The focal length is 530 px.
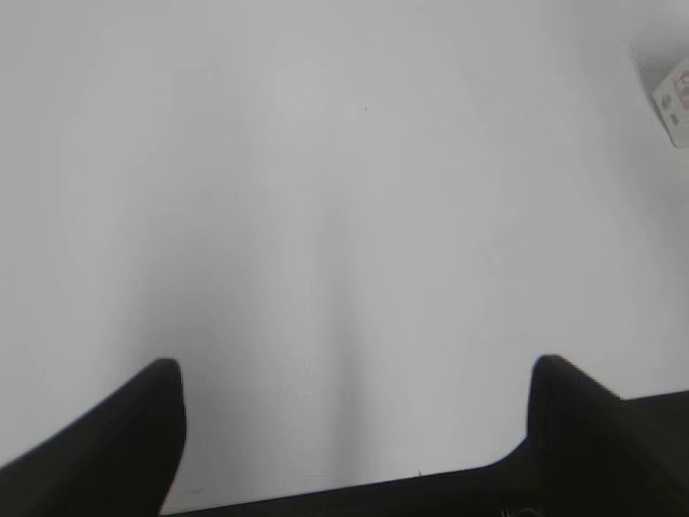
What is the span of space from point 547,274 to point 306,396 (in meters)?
0.173

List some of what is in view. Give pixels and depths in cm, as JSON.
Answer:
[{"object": "playing card", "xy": [676, 99], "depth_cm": 38.2}]

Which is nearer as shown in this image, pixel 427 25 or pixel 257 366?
pixel 257 366

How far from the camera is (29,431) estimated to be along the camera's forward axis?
0.303m

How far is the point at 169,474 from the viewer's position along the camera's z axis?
4.38 inches

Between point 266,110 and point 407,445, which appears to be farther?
point 266,110

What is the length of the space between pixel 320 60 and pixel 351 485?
0.304 m

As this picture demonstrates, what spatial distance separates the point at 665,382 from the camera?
0.319m

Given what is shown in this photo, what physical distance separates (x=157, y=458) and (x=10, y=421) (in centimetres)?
25.9

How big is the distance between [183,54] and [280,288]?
212 mm

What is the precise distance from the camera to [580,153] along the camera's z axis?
0.386 metres

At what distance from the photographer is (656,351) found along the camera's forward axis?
327 mm

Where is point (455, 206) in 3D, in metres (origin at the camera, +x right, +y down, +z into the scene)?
(0.077, -0.024, 0.366)

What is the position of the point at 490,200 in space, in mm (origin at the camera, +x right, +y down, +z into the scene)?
(101, -28, 369)

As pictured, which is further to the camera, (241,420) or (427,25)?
(427,25)

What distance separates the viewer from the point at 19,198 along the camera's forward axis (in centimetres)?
36.3

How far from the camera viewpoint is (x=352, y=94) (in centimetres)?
40.5

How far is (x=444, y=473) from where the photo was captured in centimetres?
30.0
